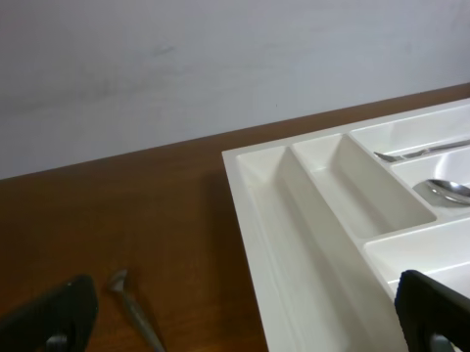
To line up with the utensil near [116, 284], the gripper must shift left.
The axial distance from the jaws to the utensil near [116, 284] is 16.8 centimetres.
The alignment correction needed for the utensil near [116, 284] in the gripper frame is 13.4 centimetres left and 16.6 centimetres down.
